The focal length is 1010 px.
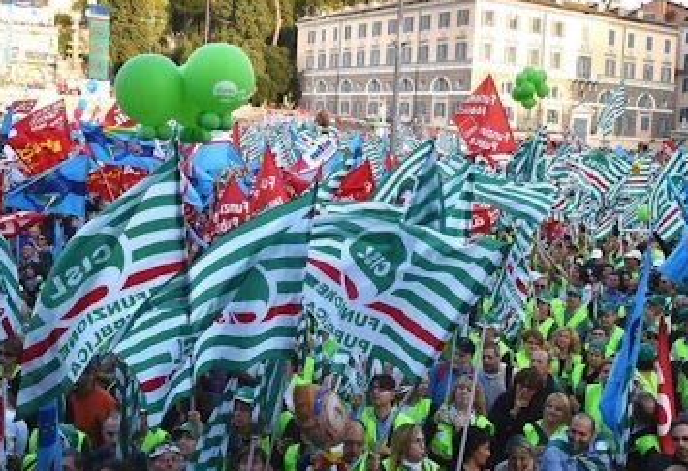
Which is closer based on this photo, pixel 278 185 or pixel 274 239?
pixel 274 239

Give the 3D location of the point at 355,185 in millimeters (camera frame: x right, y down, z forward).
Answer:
(134, -582, 11639)

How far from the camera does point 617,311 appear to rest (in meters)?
11.0

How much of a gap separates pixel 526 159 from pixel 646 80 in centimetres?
7036

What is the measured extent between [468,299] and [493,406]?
2.42 metres

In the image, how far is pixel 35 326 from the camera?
16.6ft

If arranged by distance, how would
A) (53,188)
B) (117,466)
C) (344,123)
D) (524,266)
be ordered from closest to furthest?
1. (117,466)
2. (524,266)
3. (53,188)
4. (344,123)

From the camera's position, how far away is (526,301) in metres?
9.31

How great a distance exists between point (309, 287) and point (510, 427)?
2.15 metres

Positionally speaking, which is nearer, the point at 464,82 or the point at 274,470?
the point at 274,470

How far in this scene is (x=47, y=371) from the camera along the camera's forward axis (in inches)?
195

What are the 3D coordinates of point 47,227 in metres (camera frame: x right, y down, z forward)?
(-4.44, -0.12, 15.18)

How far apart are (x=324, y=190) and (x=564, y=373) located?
5.36 meters

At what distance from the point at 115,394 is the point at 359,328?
2.78m

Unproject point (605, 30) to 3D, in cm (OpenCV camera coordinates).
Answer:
(2000, -1569, 7651)

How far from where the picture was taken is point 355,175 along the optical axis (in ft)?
38.6

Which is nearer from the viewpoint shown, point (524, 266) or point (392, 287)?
point (392, 287)

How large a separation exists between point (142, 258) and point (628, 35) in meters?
77.6

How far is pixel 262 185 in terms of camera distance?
1075 cm

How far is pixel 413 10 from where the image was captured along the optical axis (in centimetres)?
7598

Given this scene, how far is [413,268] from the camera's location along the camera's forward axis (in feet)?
18.0

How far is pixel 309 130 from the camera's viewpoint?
25525mm

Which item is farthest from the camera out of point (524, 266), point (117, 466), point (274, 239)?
point (524, 266)
